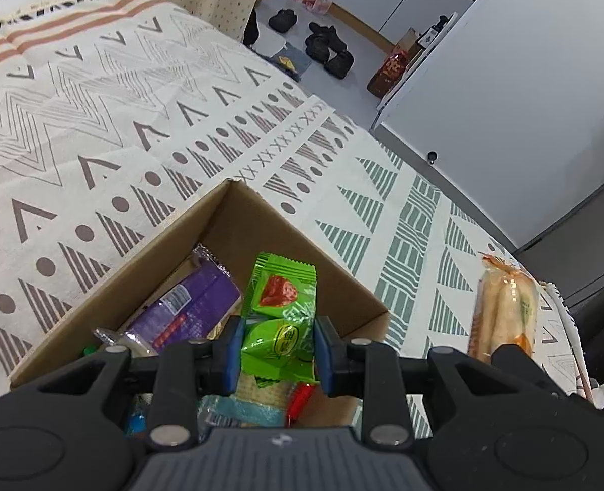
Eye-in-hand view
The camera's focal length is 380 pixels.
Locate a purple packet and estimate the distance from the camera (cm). (188, 308), 23.0 cm
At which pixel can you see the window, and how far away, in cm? No window in view, so I can't say.
